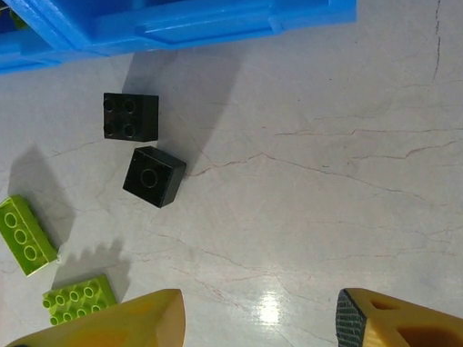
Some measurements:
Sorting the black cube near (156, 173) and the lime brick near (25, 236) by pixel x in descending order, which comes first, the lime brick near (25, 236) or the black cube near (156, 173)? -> the black cube
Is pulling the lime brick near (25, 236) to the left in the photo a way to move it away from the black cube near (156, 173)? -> yes
